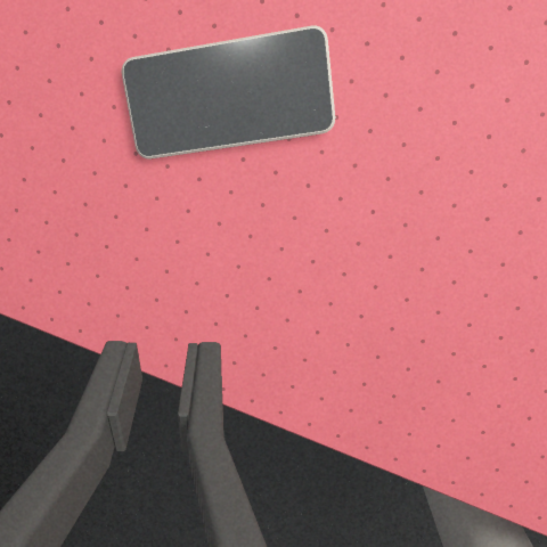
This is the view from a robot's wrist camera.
To grab the spot at pixel (x=448, y=299), do I steer left or right?
Options: left | right
right
Robot, how far forward along the approach axis is the phone from your fingertips?
Options: 87.5 cm | 58.9 cm | 26.7 cm | 39.6 cm
26.7 cm
Estimate the left/right move needed to align the gripper with the phone.
0.6 cm to the right
How far forward of the tool tip is the spot at pixel (x=448, y=299), along the tool axis?
Options: 20.6 cm | 14.4 cm
20.6 cm
